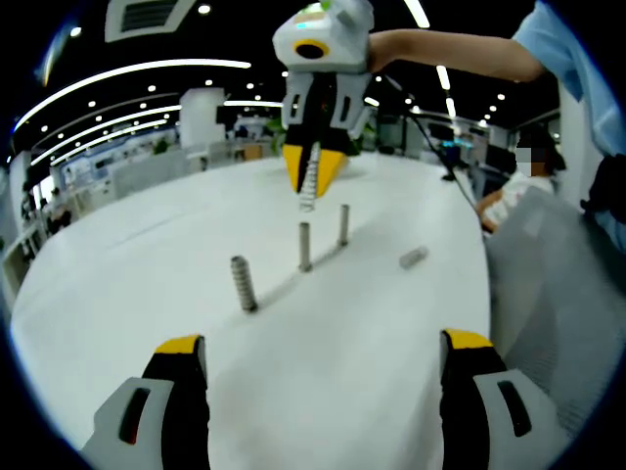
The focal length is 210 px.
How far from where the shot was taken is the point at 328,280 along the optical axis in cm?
22.7

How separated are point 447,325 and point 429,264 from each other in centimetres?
10.6

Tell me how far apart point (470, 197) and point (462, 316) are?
0.649 meters

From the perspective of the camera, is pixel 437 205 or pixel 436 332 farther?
pixel 437 205

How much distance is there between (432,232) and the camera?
1.115ft

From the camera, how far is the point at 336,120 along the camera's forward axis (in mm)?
164

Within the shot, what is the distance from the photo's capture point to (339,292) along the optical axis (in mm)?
211

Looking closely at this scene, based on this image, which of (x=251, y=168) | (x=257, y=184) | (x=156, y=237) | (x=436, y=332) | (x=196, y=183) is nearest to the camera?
(x=436, y=332)

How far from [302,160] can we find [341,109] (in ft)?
0.201

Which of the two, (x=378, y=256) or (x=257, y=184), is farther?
(x=257, y=184)

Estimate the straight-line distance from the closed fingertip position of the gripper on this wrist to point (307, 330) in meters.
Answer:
0.056

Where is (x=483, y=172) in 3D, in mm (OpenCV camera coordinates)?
(2435, -990, 2237)

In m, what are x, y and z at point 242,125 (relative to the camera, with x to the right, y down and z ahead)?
(-2.032, -3.020, 4.649)

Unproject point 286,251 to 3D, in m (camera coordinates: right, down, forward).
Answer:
(-0.044, 0.015, 0.280)

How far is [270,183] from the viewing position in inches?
24.51

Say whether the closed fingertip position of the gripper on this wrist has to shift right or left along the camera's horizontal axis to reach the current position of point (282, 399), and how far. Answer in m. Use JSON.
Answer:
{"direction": "left", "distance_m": 0.029}

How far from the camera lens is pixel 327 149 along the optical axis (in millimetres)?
174

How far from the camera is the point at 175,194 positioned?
1.871 ft

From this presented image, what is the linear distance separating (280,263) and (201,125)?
5.084 metres

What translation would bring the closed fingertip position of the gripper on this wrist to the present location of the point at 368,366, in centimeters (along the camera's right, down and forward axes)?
(3.4, 3.8, 1.9)

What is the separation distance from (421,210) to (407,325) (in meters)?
0.352

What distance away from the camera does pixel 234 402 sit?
0.334ft

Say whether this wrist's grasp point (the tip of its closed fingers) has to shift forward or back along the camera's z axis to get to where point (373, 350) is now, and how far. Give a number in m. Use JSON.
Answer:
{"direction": "forward", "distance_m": 0.032}

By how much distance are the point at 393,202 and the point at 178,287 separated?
475 millimetres

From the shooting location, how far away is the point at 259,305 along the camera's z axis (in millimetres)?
191

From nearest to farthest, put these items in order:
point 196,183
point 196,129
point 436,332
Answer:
point 436,332 → point 196,183 → point 196,129

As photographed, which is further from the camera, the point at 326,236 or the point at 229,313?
the point at 326,236
